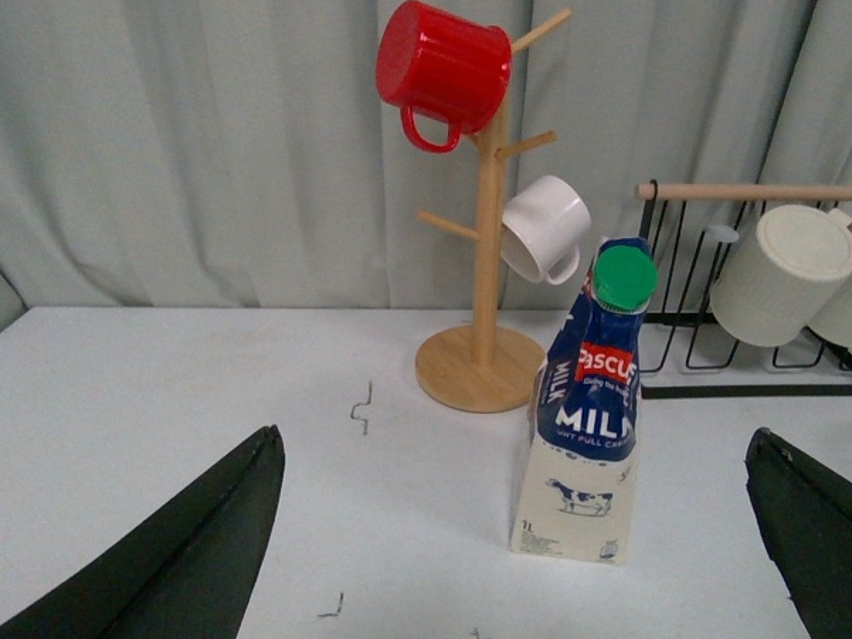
The in-plane displacement between the gripper axis and the cup at [443, 67] amounts to 0.015 meters left and 0.026 meters up.
In the pointing direction, the distance still to close between the jaws and the green cap is 0.163 meters.
From the end effector fingertips to the small white mug at [786, 269] it is 0.394 meters.
Compared with the fingertips, the green cap sits off to the side by 0.073 meters right.
Only counting the approach direction, the cup at [443, 67] is forward of the fingertip plane by 0.305 meters.
